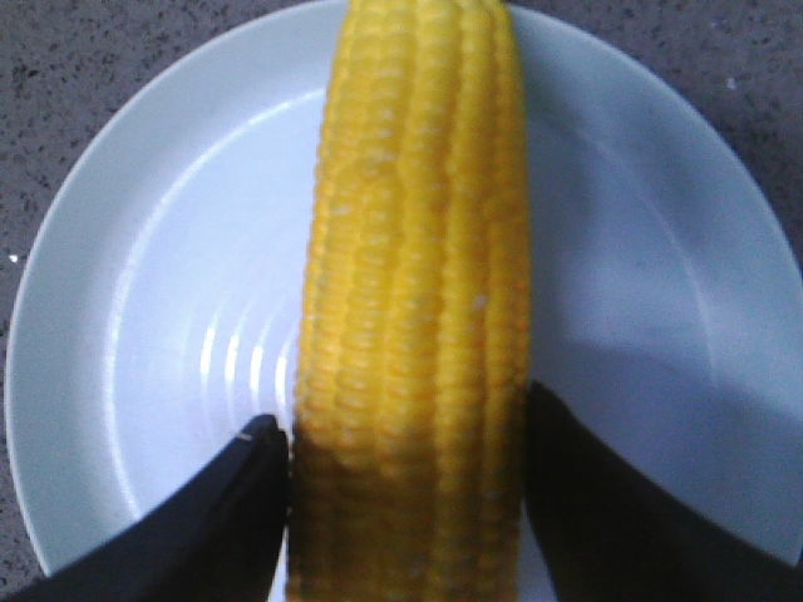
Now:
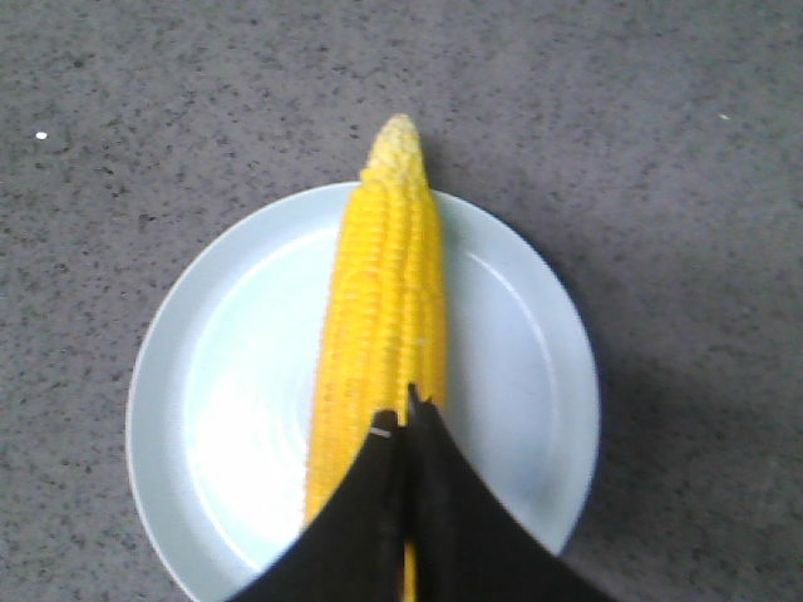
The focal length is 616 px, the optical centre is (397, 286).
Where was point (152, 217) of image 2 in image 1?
[34, 71]
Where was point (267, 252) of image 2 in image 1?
[214, 128]
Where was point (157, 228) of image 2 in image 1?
[43, 89]
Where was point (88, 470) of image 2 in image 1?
out of view
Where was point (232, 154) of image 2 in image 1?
out of view
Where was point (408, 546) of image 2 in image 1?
on the gripper
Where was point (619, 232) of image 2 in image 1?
out of view
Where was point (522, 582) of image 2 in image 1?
on the gripper
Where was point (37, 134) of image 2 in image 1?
out of view
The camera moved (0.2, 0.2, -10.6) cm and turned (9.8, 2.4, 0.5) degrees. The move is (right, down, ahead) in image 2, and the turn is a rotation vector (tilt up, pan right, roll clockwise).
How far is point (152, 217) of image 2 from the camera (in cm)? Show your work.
In image 1: (34, 71)
Lens distortion: small
With the camera's turn undone = (34, 71) rotated by (-9.8, -2.4, -0.5) degrees = (14, 183)
Shift in x = 14 - 152 = -138 px
Pixels from centre = 14 - 397 = -383 px
Depth = (focal length · move right - pixels from centre · move ahead) / shift = (616 · 0.2 - (-383) · (-10.6)) / (-138) = (123.2 - 4059.8) / (-138) = -3936.6 / (-138) = 28.5 cm
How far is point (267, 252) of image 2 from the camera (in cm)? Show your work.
In image 1: (214, 128)
Lens distortion: small
With the camera's turn undone = (214, 128) rotated by (-9.8, -2.4, -0.5) degrees = (190, 237)
Shift in x = 190 - 267 = -77 px
Pixels from centre = 190 - 397 = -207 px
Depth = (focal length · move right - pixels from centre · move ahead) / shift = (616 · 0.2 - (-207) · (-10.6)) / (-77) = (123.2 - 2194.2) / (-77) = -2071 / (-77) = 26.9 cm
